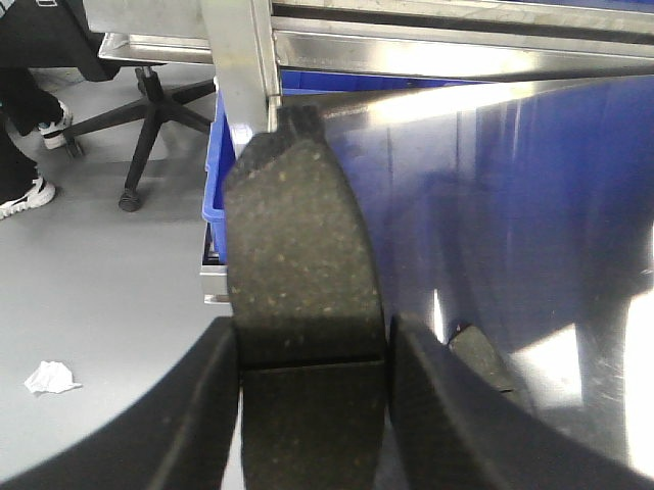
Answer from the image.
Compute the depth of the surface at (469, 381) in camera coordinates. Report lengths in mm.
89 millimeters, roughly.
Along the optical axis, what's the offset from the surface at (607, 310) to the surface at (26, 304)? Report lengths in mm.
The surface at (26, 304) sits 959 millimeters further back.
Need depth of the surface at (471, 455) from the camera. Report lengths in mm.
The surface at (471, 455) sits about 72 millimeters away.
